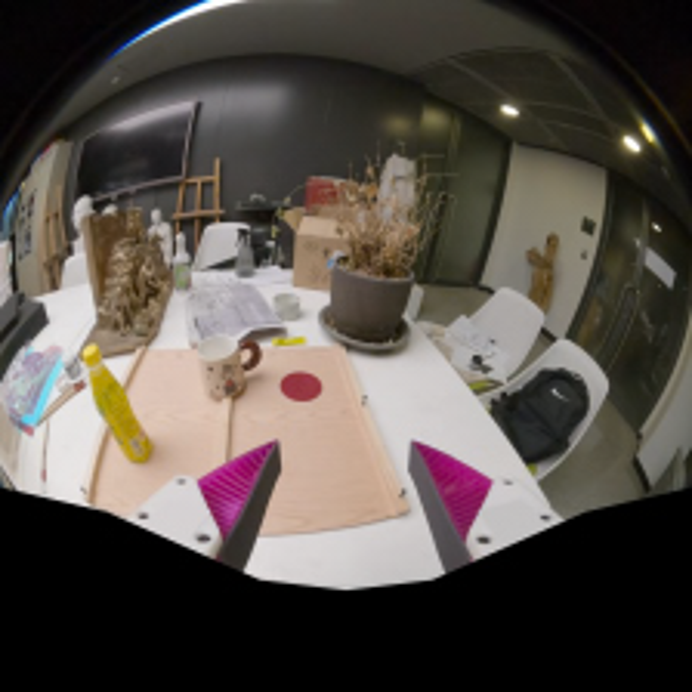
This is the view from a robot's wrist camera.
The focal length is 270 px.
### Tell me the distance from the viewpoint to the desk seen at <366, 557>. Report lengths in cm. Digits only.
29.6

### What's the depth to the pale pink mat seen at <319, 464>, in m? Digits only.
0.427

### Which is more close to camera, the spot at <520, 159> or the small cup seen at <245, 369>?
small cup seen at <245, 369>

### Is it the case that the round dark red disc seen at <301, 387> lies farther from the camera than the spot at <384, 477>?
Yes.

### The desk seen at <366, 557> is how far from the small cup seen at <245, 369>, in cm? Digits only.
43.1

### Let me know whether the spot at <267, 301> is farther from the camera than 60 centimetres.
Yes.

